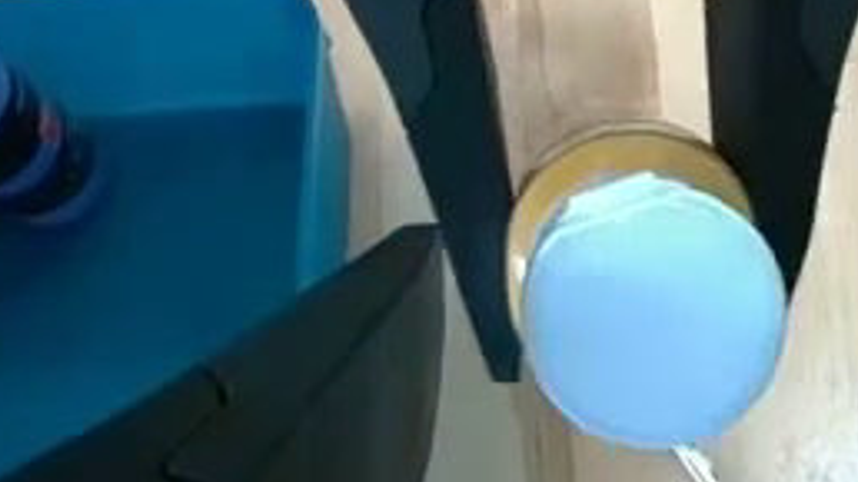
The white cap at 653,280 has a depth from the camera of 11cm.
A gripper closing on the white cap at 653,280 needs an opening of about 3cm.
